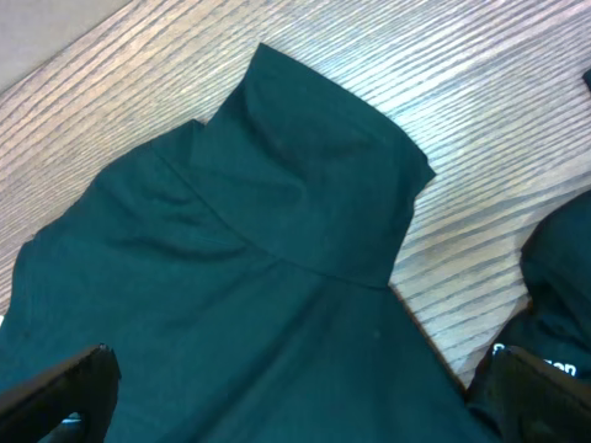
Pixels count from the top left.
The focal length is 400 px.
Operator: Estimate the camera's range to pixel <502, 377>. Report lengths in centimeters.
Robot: 8.9 centimeters.
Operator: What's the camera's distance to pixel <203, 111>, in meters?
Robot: 0.296 meters.
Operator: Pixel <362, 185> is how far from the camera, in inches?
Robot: 10.5 inches.
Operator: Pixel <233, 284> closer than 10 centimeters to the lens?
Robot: No.
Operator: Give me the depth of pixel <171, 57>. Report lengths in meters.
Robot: 0.300 meters.
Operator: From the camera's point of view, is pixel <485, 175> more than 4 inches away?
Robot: Yes.
